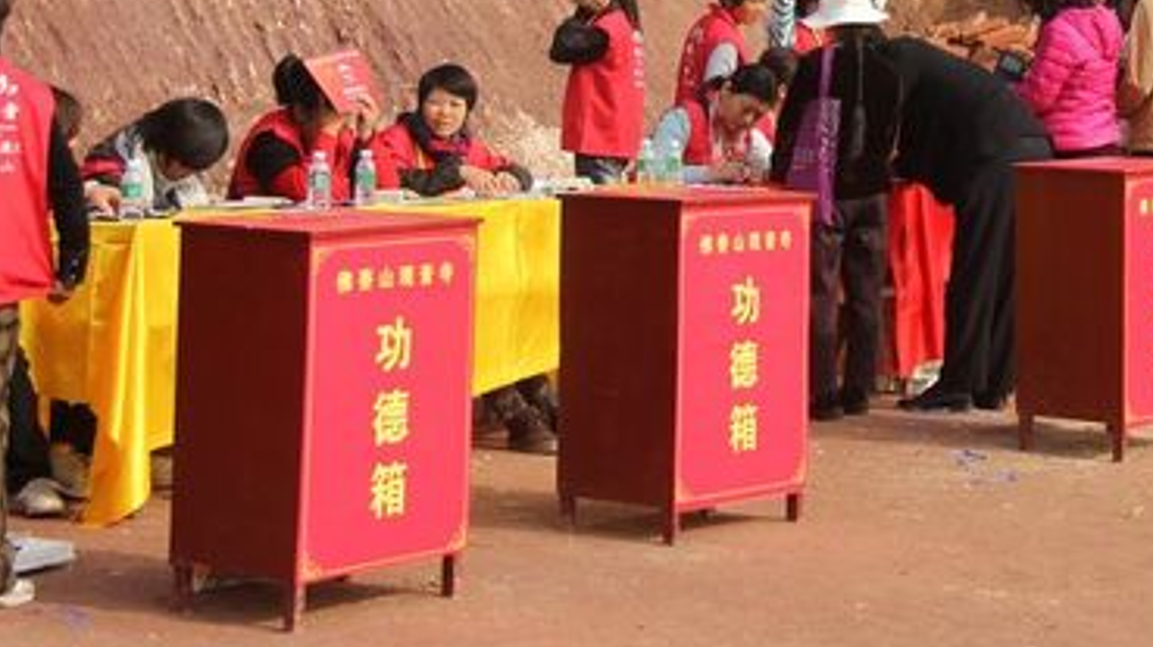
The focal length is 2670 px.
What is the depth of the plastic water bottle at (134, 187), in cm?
900.8
